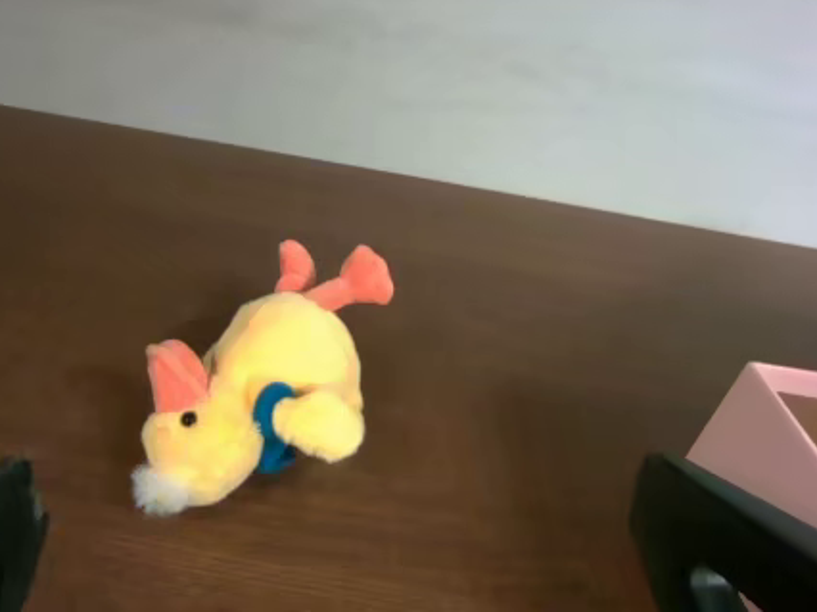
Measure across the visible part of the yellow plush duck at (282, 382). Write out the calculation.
True size ≈ 9.6 cm
Endpoints: (148, 367), (360, 391)
Apparent size = √((360 - 148)² + (391 - 367)²) = 213 px
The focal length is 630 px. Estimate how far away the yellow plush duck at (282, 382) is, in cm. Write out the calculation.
Distance from the camera = focal length × true size / apparent size = 630 × 9.6 / 213 = 28.4 cm
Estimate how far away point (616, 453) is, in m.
0.336
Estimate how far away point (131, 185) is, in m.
0.518
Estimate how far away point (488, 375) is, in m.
0.377
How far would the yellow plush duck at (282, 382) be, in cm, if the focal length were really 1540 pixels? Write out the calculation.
Distance from the camera = focal length × true size / apparent size = 1540 × 9.6 / 213 = 69.4 cm
